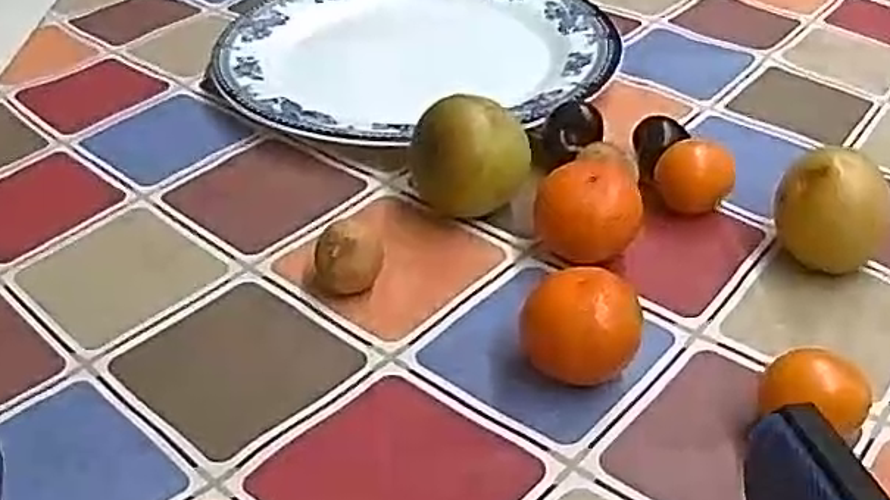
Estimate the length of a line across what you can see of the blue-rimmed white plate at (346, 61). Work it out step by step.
True span ≈ 22.2 cm
Opposite edges: (206, 80), (613, 27)
Apparent span = √((613 - 206)² + (80 - 27)²) = 410 px
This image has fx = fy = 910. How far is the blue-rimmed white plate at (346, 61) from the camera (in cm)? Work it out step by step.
Depth = focal length · true span / apparent span = 910 · 22.2 / 410 = 49.3 cm
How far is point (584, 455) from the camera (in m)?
0.263
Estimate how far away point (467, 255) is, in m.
0.349
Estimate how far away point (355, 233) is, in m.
0.328
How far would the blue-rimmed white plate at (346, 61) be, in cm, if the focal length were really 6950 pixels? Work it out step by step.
Depth = focal length · true span / apparent span = 6950 · 22.2 / 410 = 376.3 cm
